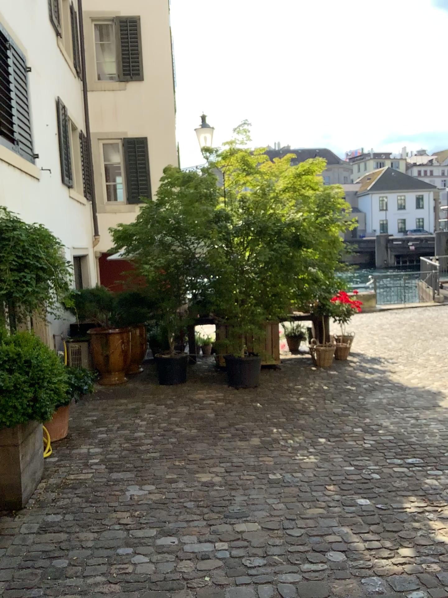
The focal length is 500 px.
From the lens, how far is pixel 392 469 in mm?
3648

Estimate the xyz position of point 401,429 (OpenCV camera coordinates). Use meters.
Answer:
(1.58, 1.19, 4.48)

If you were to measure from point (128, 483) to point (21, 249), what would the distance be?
212 cm

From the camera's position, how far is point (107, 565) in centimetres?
253

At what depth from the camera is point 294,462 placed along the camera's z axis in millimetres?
3842

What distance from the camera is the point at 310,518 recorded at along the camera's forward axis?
2.96 m

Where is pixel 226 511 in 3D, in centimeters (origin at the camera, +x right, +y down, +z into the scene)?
(1, 131, 307)

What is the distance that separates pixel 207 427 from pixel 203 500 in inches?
59.7

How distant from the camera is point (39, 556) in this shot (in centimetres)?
262

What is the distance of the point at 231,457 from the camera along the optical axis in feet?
13.0

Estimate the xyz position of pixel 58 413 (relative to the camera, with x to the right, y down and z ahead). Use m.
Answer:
(-1.47, 1.02, 4.42)

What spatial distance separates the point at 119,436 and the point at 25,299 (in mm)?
1491

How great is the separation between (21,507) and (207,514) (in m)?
1.19

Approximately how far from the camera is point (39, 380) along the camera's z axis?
3260mm

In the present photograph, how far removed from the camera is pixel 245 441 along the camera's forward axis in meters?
4.35

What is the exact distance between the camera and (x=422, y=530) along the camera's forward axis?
282 cm
